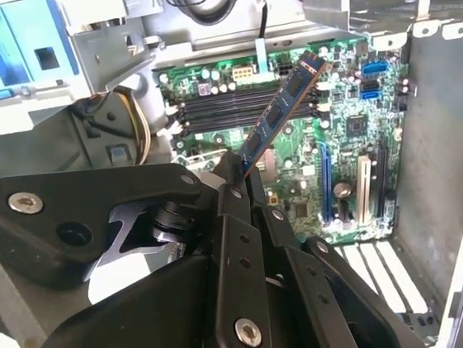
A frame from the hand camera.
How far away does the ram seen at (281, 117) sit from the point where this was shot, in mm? Approximately 135 mm
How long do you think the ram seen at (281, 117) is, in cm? Approximately 5.4 cm
